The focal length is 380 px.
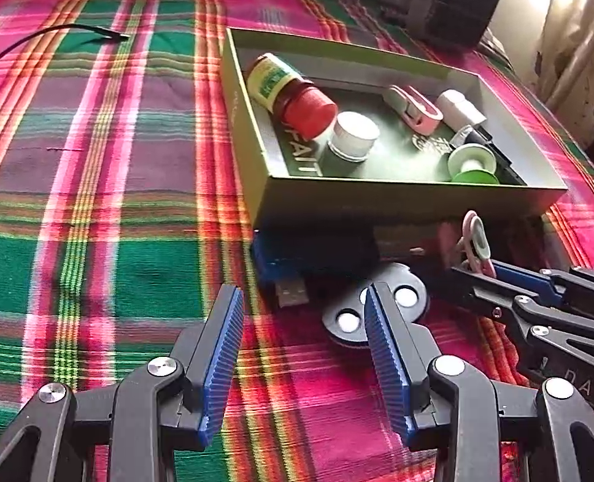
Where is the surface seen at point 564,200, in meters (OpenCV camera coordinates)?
(0.256, -0.031, 0.295)

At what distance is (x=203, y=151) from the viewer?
0.20 metres

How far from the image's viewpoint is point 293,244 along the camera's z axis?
0.17 m

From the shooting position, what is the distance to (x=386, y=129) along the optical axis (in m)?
0.26

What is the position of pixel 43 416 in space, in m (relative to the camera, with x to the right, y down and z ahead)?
(-0.052, 0.039, 0.060)

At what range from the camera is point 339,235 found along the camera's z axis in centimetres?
17.7

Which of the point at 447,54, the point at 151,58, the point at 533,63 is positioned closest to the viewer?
the point at 151,58

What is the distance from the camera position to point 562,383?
6.8 cm

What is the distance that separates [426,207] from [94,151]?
0.593 feet

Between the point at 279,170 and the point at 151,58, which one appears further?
the point at 151,58

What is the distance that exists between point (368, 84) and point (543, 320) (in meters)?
0.23

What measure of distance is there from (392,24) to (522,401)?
19.39 inches

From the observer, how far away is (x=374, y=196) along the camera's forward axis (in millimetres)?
173

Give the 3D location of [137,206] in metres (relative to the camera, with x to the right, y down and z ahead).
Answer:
(-0.075, -0.015, 0.167)

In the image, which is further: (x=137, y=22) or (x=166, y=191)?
(x=137, y=22)

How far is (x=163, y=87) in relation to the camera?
0.22 metres

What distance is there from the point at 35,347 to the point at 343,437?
12.5 cm

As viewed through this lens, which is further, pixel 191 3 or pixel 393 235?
pixel 191 3

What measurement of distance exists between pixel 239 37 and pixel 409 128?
0.14 metres

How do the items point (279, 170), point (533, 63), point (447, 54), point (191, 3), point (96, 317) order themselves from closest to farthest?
1. point (96, 317)
2. point (279, 170)
3. point (191, 3)
4. point (447, 54)
5. point (533, 63)

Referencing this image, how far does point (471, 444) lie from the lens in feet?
0.18

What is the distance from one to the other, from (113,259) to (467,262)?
0.17m

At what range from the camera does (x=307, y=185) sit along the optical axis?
156mm
